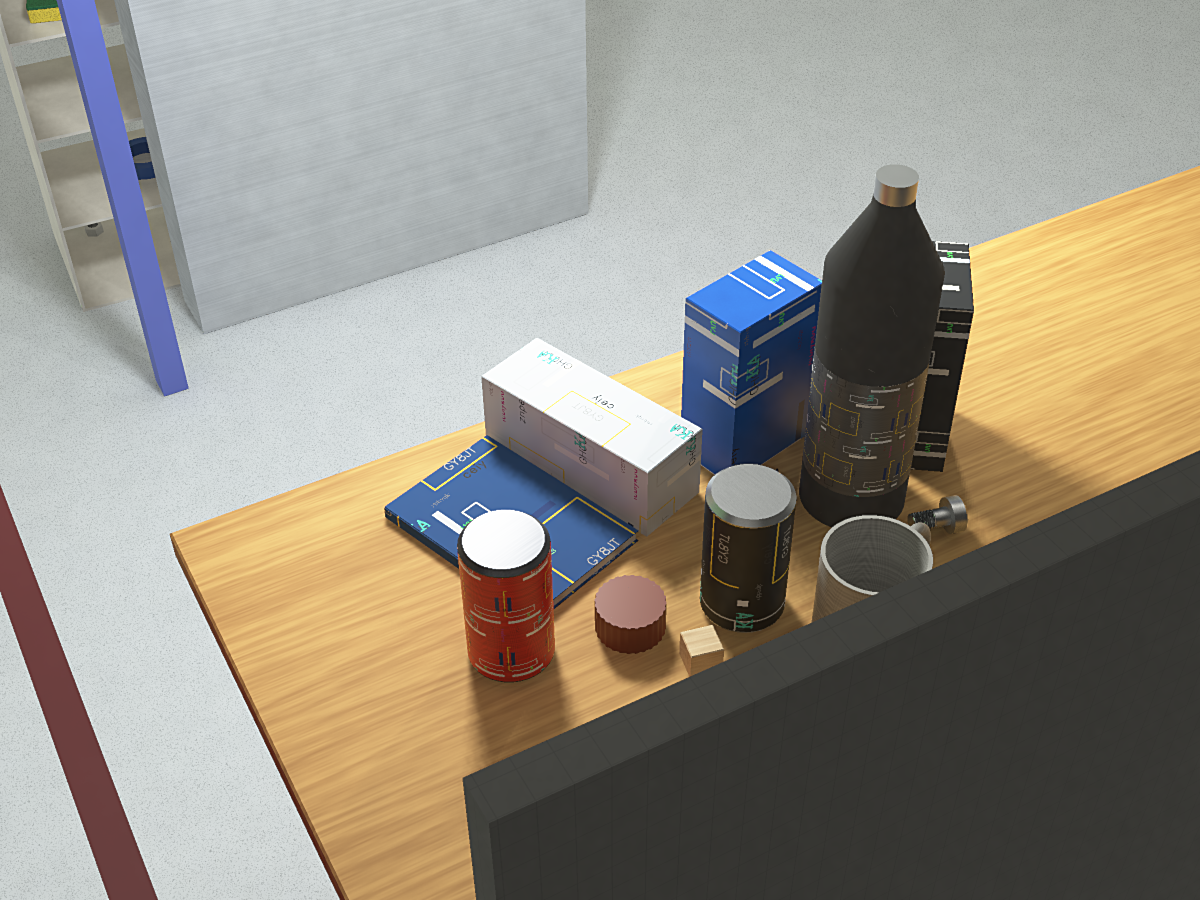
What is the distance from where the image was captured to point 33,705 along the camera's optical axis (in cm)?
223.4

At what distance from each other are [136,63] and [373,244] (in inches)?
22.40

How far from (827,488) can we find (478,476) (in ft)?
0.950

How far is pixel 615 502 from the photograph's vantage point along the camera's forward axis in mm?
1263

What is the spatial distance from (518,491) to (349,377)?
155.0 cm

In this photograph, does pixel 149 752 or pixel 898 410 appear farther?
pixel 149 752

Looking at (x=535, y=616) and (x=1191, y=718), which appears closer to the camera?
(x=1191, y=718)

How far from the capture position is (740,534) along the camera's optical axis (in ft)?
3.636

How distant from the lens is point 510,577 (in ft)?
3.506

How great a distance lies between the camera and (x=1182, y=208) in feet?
5.268

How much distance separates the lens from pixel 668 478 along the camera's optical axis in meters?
1.242

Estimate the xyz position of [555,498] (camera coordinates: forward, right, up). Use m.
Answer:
(1.277, -0.037, -0.040)

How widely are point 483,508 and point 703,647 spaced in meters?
0.236

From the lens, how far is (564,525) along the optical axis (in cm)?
125.3

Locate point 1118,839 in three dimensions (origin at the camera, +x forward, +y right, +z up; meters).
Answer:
(0.786, 0.263, -0.198)

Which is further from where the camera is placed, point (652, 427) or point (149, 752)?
point (149, 752)

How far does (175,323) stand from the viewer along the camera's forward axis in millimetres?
2896
